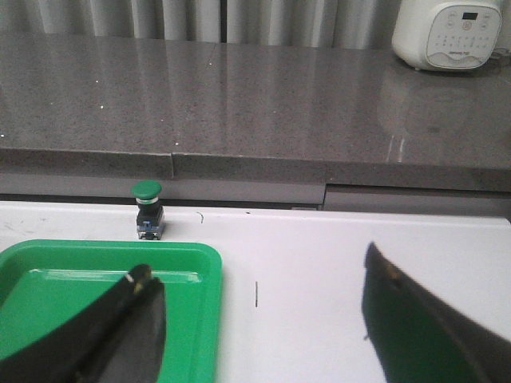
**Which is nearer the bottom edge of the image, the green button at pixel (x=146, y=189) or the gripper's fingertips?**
the gripper's fingertips

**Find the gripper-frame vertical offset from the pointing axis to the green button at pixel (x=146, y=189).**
down by 117 millimeters

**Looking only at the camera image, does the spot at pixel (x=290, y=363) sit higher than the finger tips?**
no

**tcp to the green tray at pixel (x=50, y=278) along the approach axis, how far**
301 millimeters

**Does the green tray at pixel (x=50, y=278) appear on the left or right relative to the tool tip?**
left

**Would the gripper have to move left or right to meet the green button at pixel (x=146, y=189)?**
left

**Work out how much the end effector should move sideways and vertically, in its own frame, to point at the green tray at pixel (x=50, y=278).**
left by 245 millimeters and down by 201 millimeters

